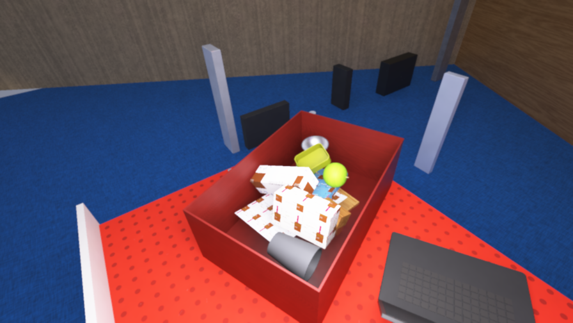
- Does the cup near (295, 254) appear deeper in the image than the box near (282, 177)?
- Nope
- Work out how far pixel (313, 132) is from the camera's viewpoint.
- 110.5 centimeters
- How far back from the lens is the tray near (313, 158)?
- 89.7 centimeters
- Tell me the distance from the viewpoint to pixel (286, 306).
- 67.1 centimeters
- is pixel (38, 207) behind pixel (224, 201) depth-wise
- Yep
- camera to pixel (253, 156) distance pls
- 89.2 centimeters
